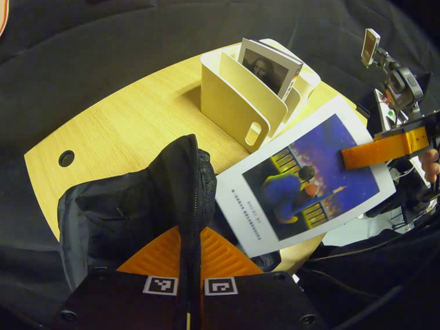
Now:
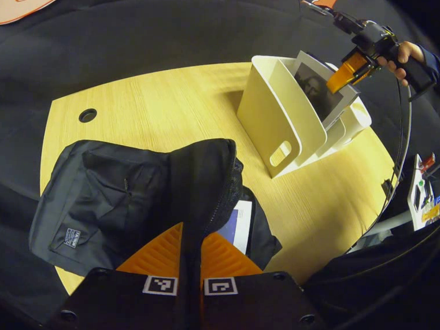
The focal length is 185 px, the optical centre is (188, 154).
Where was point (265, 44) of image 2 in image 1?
[204, 37]
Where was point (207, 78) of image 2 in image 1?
[162, 85]
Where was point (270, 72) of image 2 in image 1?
[218, 65]
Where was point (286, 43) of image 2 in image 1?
[222, 30]
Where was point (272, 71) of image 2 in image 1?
[219, 63]
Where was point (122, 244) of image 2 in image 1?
hidden
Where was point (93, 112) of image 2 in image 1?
[70, 153]
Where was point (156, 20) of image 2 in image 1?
[96, 47]
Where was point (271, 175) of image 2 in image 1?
[251, 153]
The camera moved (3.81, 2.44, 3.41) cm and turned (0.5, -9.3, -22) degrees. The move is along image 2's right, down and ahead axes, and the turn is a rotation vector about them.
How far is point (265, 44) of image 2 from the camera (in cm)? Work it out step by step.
Same point in image 1: (204, 37)
Lens distortion: too large to triangulate
Depth ≈ 52.8 cm
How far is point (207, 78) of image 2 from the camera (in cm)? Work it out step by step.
Same point in image 1: (162, 85)
Lens distortion: too large to triangulate
Depth ≈ 58.3 cm
